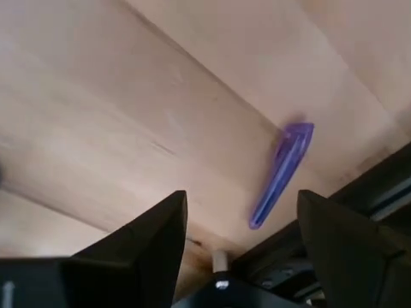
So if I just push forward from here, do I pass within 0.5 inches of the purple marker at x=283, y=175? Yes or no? no
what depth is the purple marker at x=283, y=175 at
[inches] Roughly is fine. 7
